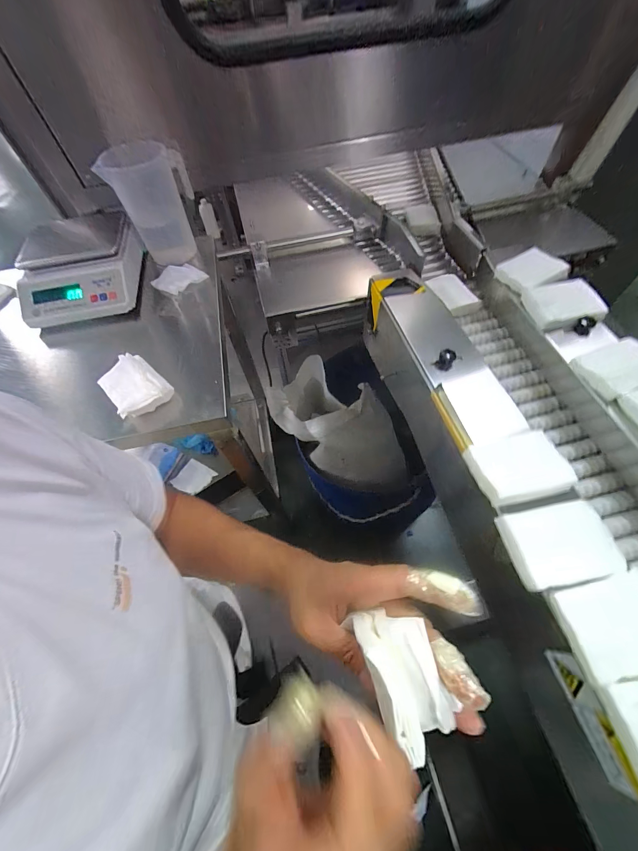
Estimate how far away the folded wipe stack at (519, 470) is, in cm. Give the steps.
Opposite edges: (476, 483), (566, 460)
Actual size ≈ 10.8 cm
Size in pixels = sqrt((566 - 476)^2 + (483 - 460)^2) = 93 px
Focal length ≈ 320 px
Depth = focal length * actual size / size in pixels = 320 * 10.8 / 93 = 37.2 cm
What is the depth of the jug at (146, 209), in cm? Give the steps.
Opposite edges: (115, 145), (193, 259)
Actual size ≈ 26.0 cm
Size in pixels = sqrt((193 - 115)^2 + (259 - 145)^2) = 138 px
Depth = focal length * actual size / size in pixels = 320 * 26.0 / 138 = 60.3 cm
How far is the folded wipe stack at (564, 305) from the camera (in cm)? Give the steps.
Opposite edges: (526, 312), (600, 297)
Actual size ≈ 11.9 cm
Size in pixels = sqrt((600 - 526)^2 + (312 - 297)^2) = 76 px
Depth = focal length * actual size / size in pixels = 320 * 11.9 / 76 = 50.1 cm
